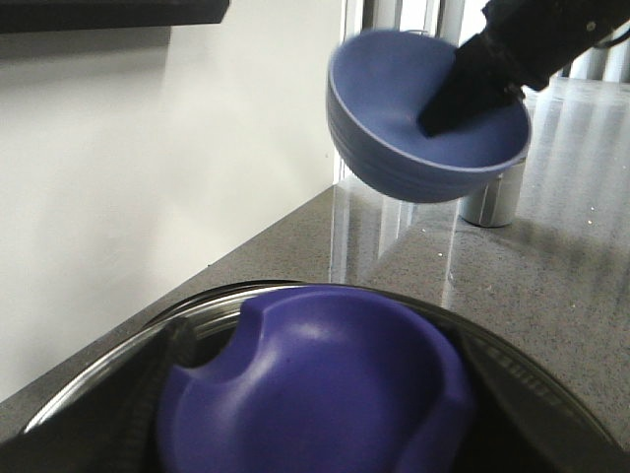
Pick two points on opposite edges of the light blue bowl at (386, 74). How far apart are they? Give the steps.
True size: about 13.8 cm
Edge pixels: (336, 52), (488, 181)
Size in pixels = sqrt((488 - 336)^2 + (181 - 52)^2) = 199 px
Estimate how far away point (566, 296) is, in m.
0.596
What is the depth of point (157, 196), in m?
0.519
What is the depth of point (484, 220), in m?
0.750
